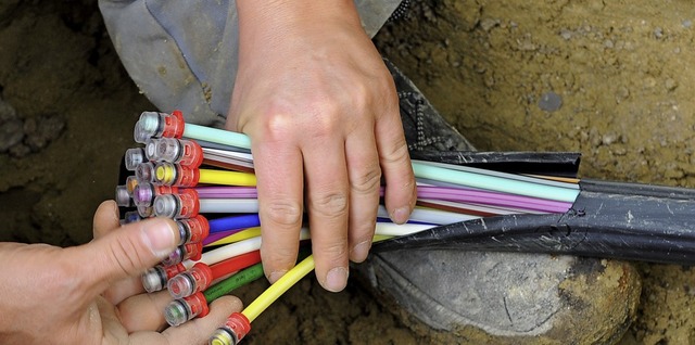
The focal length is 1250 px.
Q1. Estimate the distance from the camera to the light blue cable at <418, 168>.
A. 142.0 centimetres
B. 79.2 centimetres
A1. B. 79.2 centimetres

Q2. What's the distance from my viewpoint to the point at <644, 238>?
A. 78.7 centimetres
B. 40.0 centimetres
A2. A. 78.7 centimetres

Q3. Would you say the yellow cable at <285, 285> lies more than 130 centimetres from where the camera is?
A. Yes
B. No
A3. B. No

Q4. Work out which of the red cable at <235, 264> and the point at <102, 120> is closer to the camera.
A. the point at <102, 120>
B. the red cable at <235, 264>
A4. B. the red cable at <235, 264>

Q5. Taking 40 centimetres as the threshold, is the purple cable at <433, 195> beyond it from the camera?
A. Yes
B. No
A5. A. Yes

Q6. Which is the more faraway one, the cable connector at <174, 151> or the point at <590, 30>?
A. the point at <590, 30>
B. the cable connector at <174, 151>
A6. A. the point at <590, 30>

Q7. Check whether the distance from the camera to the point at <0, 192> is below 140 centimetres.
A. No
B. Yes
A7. B. Yes

